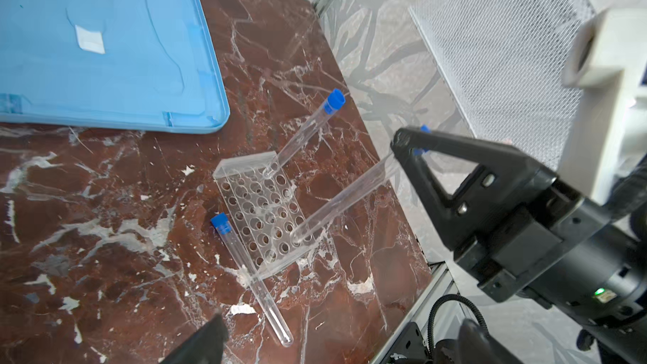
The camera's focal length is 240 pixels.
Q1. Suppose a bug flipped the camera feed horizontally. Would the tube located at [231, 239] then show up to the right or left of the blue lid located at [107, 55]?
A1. Left

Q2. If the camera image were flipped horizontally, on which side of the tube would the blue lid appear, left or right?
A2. Right

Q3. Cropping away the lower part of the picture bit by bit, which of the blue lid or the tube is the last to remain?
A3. The blue lid

